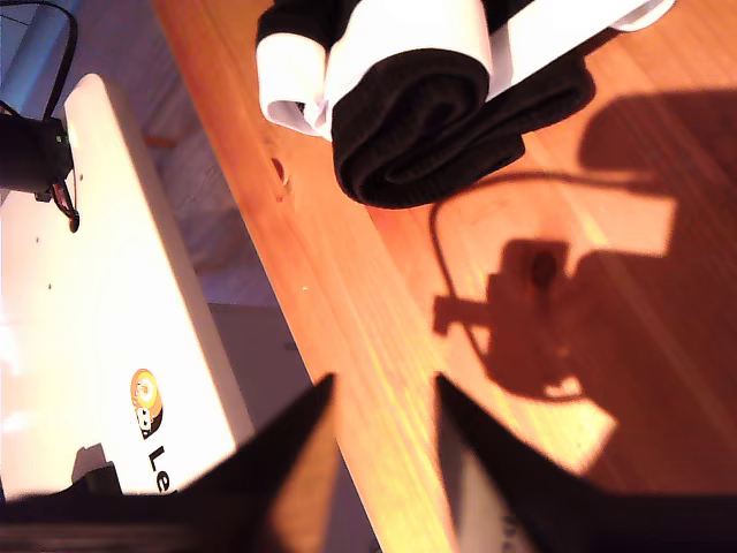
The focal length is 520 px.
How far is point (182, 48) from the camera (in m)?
0.40
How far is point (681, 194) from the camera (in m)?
0.21
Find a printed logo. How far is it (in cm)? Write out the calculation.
Pixel: (144, 391)
Endpoints: (138, 371), (155, 431)
Size in the image = √((155 - 138)² + (431 - 371)²) = 62 px
True size ≈ 4.7 cm
Distance from the camera = focal length · true size / size in the image = 520 · 4.7 / 62 = 39.4 cm
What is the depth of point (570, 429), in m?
0.23
